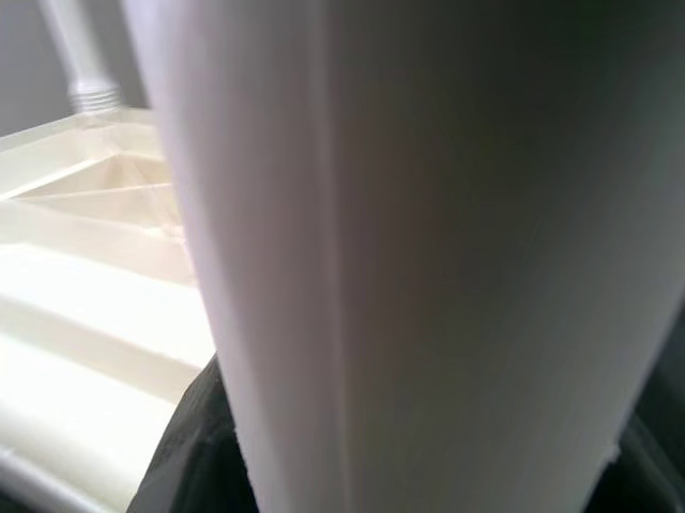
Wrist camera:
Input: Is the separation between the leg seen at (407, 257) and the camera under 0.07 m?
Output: Yes.
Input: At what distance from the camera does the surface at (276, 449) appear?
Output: 6.6 cm.
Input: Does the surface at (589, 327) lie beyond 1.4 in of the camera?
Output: Yes.
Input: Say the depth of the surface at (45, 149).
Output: 36.5 cm.
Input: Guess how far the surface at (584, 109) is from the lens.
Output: 4.1 cm.
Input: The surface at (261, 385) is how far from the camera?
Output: 6.2 cm.
